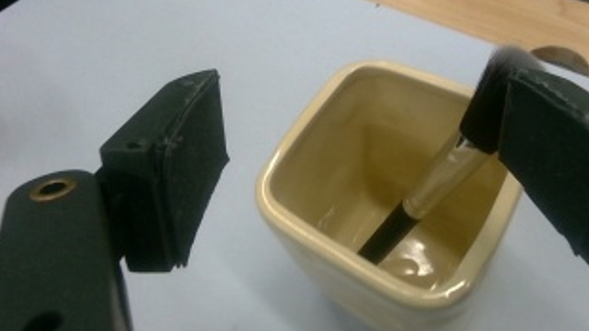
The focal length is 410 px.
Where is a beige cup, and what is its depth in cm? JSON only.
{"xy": [380, 118], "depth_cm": 20.2}
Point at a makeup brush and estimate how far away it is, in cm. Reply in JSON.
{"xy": [472, 141], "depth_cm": 14.5}
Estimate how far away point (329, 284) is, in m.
0.169
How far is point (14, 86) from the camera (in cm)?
39.7
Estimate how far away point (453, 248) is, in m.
0.229
